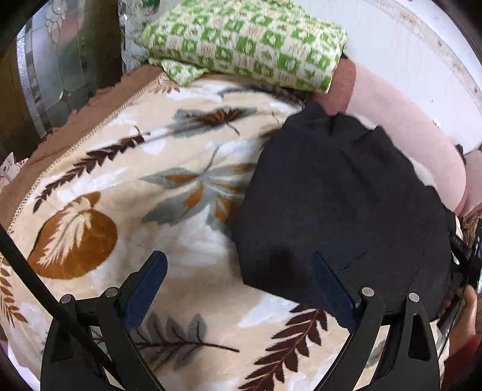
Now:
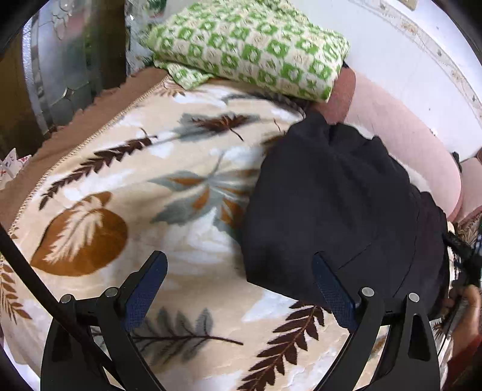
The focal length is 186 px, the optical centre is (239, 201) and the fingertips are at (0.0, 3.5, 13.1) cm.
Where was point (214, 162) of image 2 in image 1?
[208, 158]
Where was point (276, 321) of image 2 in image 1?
[275, 326]
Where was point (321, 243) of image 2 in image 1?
[322, 241]
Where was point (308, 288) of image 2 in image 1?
[308, 289]
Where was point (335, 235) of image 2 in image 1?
[337, 234]
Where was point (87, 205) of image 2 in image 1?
[76, 206]
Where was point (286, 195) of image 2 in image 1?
[282, 189]
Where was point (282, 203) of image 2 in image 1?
[278, 198]
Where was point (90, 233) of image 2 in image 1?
[79, 235]
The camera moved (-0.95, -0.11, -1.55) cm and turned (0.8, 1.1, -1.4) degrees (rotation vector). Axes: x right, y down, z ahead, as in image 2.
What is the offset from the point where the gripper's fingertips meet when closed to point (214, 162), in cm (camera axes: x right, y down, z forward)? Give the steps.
Same point in image 1: (208, 158)
Lens distortion: small
Without the rotation = (208, 158) rotated by (-0.8, -1.1, 1.4) degrees = (205, 160)
Disparity in x = 205 - 214 = -9 px, too small to triangulate
Depth by eye: about 26.0 cm
Right of the camera = (x - centre x) * depth / focal length = (214 - 239) * 26.0 / 186 = -3.5 cm
Down from the camera = (y - centre y) * depth / focal length = (162 - 201) * 26.0 / 186 = -5.5 cm
From the fingertips = (right, down, depth) - fingertips = (-3.5, -5.5, 26.0) - (0.0, 3.5, 13.1) = (-3.5, -9.0, 12.9) cm
Between the fingers? no
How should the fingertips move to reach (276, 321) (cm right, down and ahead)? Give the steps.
Same point in image 1: (275, 326)
Lens distortion: too large to triangulate
Depth by eye: about 16.4 cm
Right of the camera: about 3.9 cm
Down from the camera: about 12.7 cm
From the fingertips = (right, down, depth) - fingertips = (3.9, 12.7, 16.4) - (0.0, 3.5, 13.1) = (3.9, 9.2, 3.3) cm
Between the fingers? no
